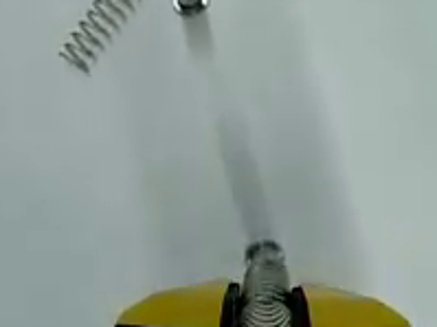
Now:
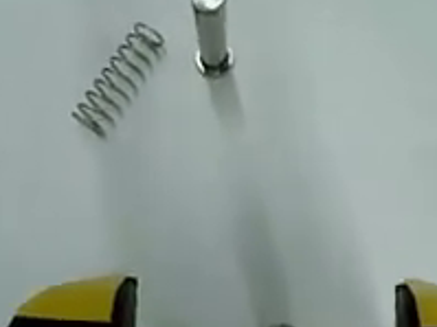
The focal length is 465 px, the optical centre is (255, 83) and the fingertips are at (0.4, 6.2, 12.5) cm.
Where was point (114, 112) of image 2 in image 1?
[97, 49]
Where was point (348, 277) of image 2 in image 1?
[323, 211]
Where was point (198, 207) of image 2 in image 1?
[177, 138]
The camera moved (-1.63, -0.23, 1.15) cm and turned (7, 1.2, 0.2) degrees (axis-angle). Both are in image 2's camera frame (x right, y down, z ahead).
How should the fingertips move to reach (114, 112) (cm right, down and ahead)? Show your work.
In image 1: (97, 49)
Lens distortion: small
Without the rotation = (97, 49) rotated by (-7, -1.2, -0.2) degrees = (86, 106)
Parallax in x = 86 - 114 = -28 px
Pixels from centre = 86 - 255 = -169 px
Depth = (focal length * move right - pixels from centre * move ahead) / parallax = (465 * (-1.63) - (-169) * 1.15) / (-28) = (-757.95 - (-194.35)) / (-28) = -563.6 / (-28) = 20.1 cm
Right of the camera ≈ -6.3 cm
Down from the camera ≈ 1.3 cm
Offset = (right, down, depth) - fingertips = (-6.3, 1.3, 20.1) - (0.4, 6.2, 12.5) = (-6.7, -4.9, 7.6) cm
Between the fingers? no
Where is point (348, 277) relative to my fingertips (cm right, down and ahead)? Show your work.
In image 1: (323, 211)
Lens distortion: too large to triangulate
Estimated depth ≈ 18.0 cm
Right of the camera ≈ 3.9 cm
Down from the camera ≈ 8.1 cm
Offset = (right, down, depth) - fingertips = (3.9, 8.1, 18.0) - (0.4, 6.2, 12.5) = (3.5, 1.9, 5.5) cm
Between the fingers? no
